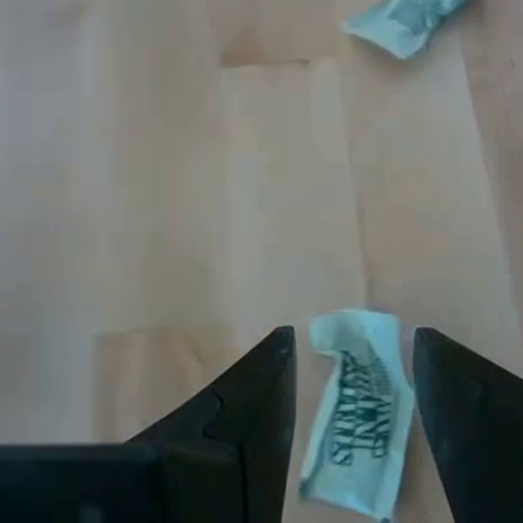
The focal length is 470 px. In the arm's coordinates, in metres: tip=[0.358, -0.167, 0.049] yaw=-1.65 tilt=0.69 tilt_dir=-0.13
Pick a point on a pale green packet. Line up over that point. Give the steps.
Pale green packet: at (356, 448)
Going straight down, the gripper lands at: (344, 365)
Gap right in the picture ≈ 0.003 m
Gap up in the picture ≈ -0.023 m
Picture right, in the arm's axes = (cos(yaw), sin(yaw)) = (cos(-1.65), sin(-1.65)) = (-0.079, -0.997)
Picture up, in the arm's axes = (-sin(yaw), cos(yaw)) = (0.997, -0.079)
Move = gap right × picture right + gap up × picture up = 0.003 × (-0.079, -0.997) + (-0.023) × (0.997, -0.079) = (-0.023, -0.001) m
New position = tip + move = (0.358, -0.167) + (-0.023, -0.001) = (0.335, -0.168) m
Length of the move = √((-0.023)² + (-0.001)²) = 0.023 m
Already lined up (within 0.02 m)? 0.023 ≥ 0.02, so no
